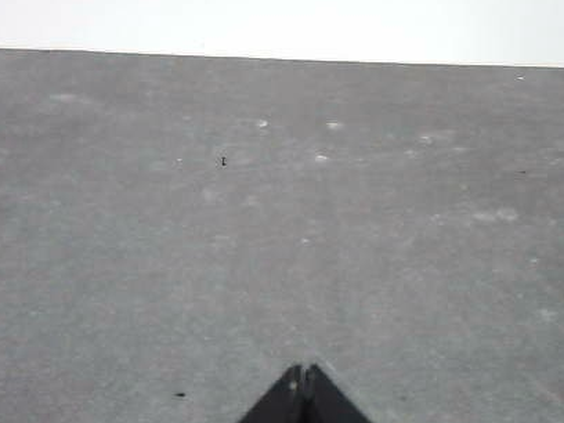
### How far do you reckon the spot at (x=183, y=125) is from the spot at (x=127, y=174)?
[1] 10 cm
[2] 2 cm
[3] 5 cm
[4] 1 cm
1

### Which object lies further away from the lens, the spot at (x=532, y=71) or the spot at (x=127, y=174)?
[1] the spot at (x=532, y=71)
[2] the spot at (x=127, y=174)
1

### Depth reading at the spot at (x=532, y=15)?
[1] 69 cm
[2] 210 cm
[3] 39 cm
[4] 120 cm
1

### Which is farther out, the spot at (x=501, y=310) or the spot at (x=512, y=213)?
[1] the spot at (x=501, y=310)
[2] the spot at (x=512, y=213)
2

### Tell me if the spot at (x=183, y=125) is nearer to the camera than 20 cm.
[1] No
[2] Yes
1

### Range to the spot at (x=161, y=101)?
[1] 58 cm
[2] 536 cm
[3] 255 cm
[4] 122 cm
1

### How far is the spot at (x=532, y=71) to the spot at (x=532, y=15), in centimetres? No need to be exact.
6 cm

